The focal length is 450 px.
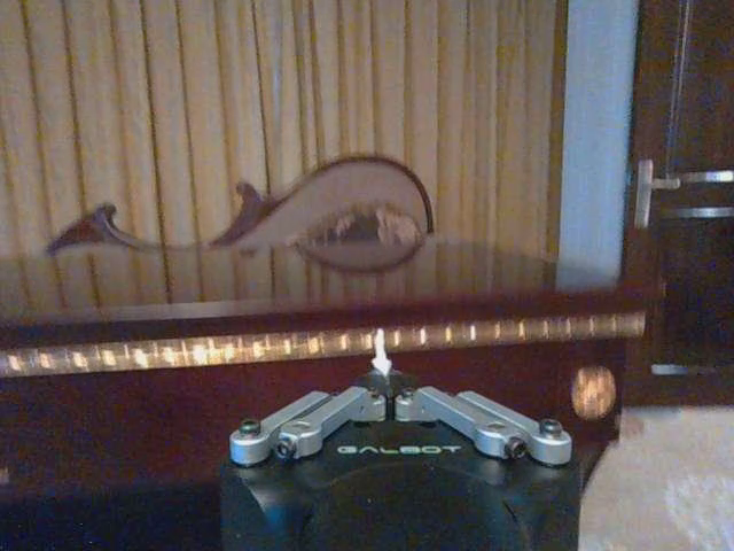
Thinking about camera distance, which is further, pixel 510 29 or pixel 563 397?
pixel 510 29

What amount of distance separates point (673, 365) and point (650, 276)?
0.39 meters

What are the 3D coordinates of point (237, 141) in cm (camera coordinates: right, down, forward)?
(-64.2, -71.2, 231.8)

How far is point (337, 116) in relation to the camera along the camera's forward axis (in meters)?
2.41

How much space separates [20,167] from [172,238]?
0.79m

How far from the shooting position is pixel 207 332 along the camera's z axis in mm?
352

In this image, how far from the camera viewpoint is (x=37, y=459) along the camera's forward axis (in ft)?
1.15

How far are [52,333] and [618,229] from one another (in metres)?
1.98

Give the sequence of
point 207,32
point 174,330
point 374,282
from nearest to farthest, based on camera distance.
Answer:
point 174,330
point 374,282
point 207,32

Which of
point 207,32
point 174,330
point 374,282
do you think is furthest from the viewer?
point 207,32

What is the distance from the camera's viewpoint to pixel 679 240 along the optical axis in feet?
5.68

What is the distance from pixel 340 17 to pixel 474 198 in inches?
47.74

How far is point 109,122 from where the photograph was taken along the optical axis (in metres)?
2.22

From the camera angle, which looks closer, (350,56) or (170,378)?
(170,378)

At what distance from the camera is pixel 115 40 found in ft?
7.10

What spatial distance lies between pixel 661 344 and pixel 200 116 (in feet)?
7.76

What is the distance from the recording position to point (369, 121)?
2.44 m

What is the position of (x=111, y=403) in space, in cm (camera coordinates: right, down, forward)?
(-19.7, 9.8, 35.1)

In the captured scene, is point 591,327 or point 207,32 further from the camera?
point 207,32

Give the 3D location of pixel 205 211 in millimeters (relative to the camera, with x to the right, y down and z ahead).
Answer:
(-827, -357, 2372)

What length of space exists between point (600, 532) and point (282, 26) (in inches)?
97.37

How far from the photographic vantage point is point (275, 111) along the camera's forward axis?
7.627 ft

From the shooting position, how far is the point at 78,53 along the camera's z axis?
215.0cm
